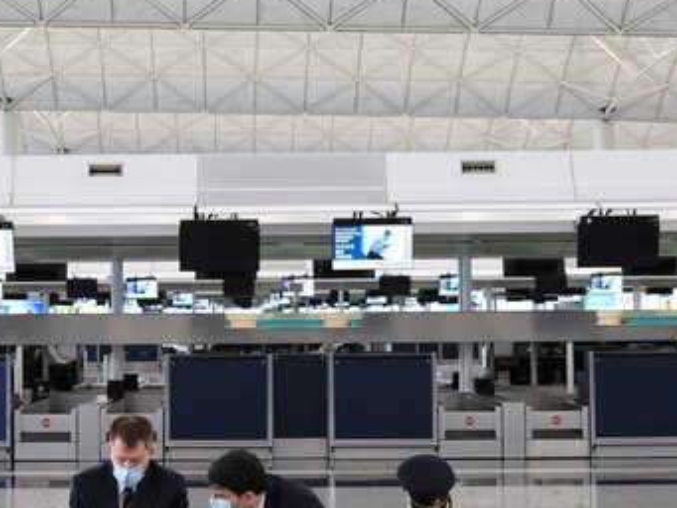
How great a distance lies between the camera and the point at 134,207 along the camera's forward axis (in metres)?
15.9

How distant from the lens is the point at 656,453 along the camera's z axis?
57.4ft

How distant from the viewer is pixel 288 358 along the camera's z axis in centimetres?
1691

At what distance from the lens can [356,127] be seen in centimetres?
5415

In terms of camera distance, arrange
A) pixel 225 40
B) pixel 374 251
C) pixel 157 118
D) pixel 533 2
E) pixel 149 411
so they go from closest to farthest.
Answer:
pixel 374 251, pixel 149 411, pixel 533 2, pixel 225 40, pixel 157 118

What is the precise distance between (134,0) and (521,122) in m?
27.2

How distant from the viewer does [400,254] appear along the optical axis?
16195mm

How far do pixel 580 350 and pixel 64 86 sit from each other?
20860 mm

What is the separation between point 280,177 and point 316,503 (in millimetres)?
10734

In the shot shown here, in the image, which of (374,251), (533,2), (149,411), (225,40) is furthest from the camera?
(225,40)

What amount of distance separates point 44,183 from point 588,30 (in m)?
21.1

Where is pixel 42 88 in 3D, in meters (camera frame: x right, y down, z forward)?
(-10.56, -5.92, 42.63)

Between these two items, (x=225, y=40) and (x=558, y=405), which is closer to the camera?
(x=558, y=405)

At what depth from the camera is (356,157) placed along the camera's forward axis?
54.3 ft

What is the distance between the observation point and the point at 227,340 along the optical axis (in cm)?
1704

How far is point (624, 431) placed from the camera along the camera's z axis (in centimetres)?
1748

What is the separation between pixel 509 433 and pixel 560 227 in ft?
9.89

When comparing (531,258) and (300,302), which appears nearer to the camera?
(531,258)

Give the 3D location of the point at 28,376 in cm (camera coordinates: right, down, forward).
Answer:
(-670, 264, 2552)

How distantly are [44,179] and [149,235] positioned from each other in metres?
1.72

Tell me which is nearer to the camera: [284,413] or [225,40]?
[284,413]

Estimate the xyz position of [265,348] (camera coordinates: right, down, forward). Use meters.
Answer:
(-1.24, 1.58, 20.09)

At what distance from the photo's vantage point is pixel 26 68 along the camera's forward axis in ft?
136
